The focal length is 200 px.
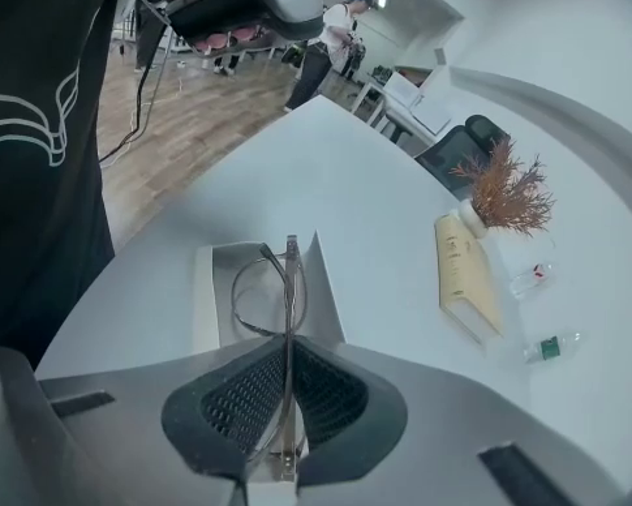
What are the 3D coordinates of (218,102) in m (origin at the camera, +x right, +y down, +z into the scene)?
(-0.960, -1.539, 1.531)

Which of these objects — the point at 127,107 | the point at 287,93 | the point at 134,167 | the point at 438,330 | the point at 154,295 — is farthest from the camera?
the point at 287,93

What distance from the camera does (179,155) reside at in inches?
41.24

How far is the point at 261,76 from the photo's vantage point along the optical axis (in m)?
2.331

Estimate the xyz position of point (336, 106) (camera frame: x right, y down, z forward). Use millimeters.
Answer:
(75, -450, 521)

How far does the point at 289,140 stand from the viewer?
0.954 feet

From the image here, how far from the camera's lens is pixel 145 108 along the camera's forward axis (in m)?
1.056

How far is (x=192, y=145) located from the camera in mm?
1139

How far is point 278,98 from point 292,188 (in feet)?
9.029

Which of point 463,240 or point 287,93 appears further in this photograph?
point 287,93

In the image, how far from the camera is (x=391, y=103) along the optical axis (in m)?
1.388

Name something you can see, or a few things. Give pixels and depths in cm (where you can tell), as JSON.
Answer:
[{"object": "open grey glasses case", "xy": [215, 304]}, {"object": "white table", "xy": [369, 200], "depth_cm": 31.5}, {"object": "long tan box", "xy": [465, 279], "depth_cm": 26.9}, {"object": "person", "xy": [325, 38]}]

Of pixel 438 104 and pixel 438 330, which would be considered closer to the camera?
pixel 438 330

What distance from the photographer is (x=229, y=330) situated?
5.07 inches

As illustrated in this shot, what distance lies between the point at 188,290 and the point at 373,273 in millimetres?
196

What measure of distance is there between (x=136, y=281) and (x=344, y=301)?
7.15 inches

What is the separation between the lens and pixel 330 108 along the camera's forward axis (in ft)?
1.558

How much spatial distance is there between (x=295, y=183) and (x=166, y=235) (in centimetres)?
16.5
